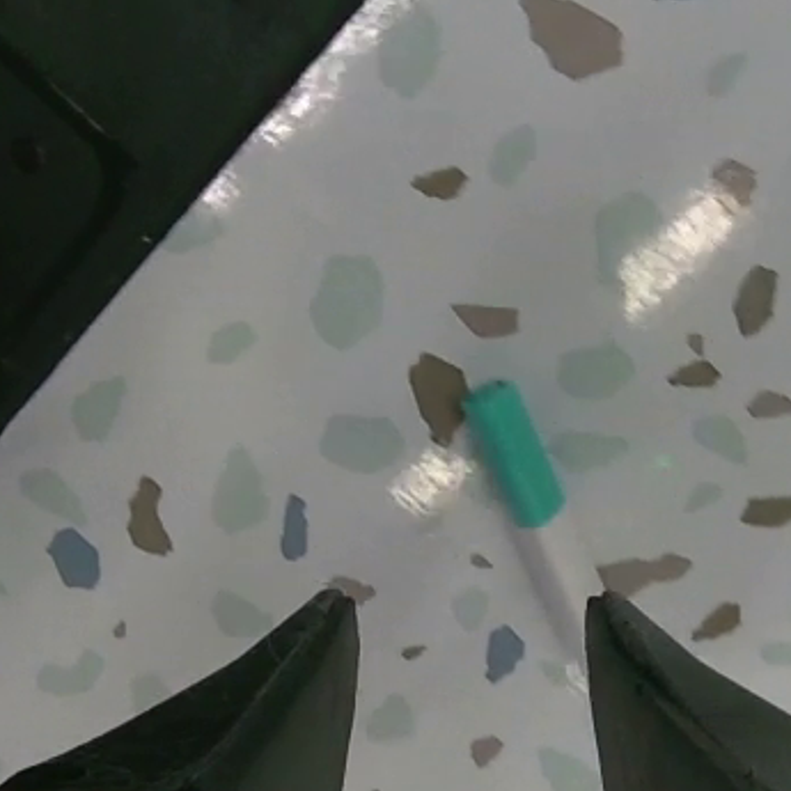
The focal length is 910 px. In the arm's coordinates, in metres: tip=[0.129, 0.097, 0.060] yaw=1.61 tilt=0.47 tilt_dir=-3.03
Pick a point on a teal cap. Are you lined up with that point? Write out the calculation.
Teal cap: at (510, 443)
Going straight down, the gripper lands at: (477, 483)
Error right in the image ~ 0.008 m
Error up in the image ~ 0.013 m
Image right, in the arm's axes = (cos(yaw), sin(yaw)) = (cos(1.61), sin(1.61)) = (-0.039, 0.999)
Image up, in the arm's axes = (-sin(yaw), cos(yaw)) = (-0.999, -0.039)
Move = error right * image right + error up * image up = 0.008 * (-0.039, 0.999) + 0.013 * (-0.999, -0.039) = (-0.013, 0.007) m
New position = tip + move = (0.129, 0.097) + (-0.013, 0.007) = (0.116, 0.104) m
Distance to move = sqrt((-0.013)**2 + 0.007**2) = 0.015 m
Lined up (within 0.02 m)? 0.015 < 0.02, so yes
